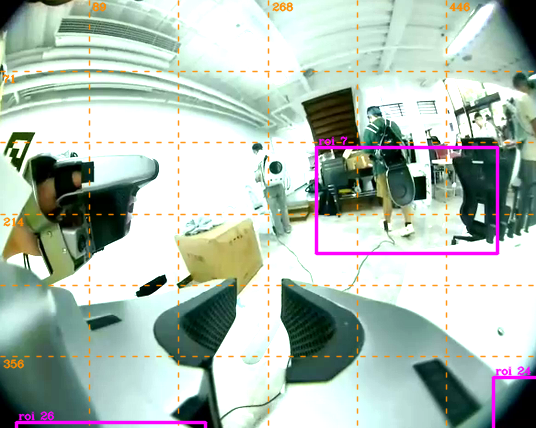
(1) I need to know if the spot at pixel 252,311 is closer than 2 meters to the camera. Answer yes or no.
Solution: Yes
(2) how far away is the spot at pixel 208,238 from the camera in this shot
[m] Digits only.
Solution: 1.12
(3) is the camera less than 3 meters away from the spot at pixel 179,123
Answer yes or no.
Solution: Yes
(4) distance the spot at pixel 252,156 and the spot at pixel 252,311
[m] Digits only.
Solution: 3.06
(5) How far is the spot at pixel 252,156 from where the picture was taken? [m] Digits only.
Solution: 3.13
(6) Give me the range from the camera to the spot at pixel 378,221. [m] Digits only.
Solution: 1.92
